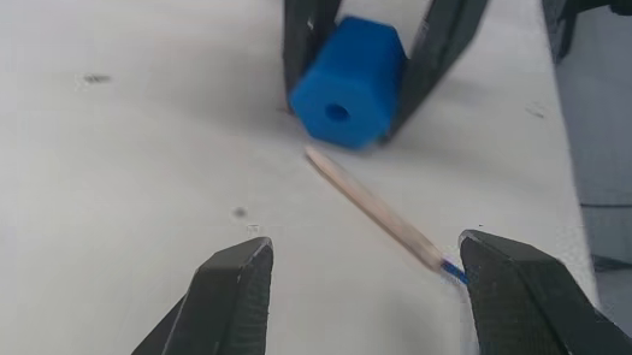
To grasp the small blue plastic block, what opening width is needed?
Answer: 27mm
depth from camera for the small blue plastic block
Answer: 137mm
Actual length of the small blue plastic block, please.
Answer: 40mm
